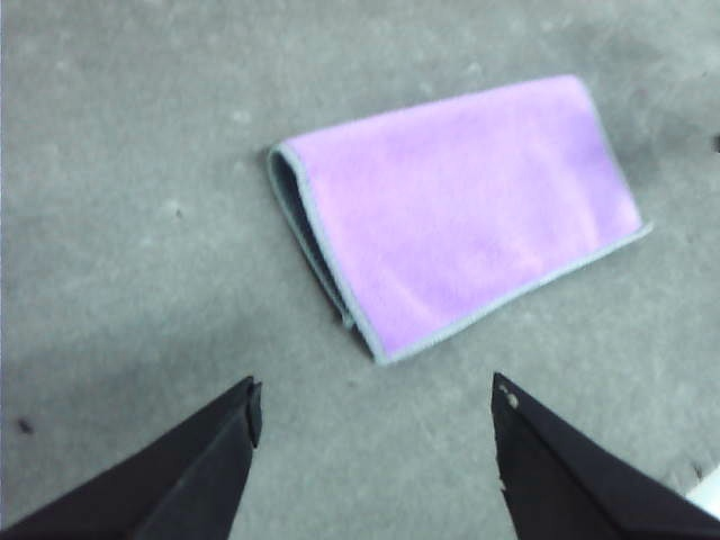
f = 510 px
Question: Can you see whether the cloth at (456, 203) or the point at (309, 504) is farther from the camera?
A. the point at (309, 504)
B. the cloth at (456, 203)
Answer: B

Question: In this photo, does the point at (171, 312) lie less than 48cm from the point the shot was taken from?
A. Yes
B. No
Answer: A

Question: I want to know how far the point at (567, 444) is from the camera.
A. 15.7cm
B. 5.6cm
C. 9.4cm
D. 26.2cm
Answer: C

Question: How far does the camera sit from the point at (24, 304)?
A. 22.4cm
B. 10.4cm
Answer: A

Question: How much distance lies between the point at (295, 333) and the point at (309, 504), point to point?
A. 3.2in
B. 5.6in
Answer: A

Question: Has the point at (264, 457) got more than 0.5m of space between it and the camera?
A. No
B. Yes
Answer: A

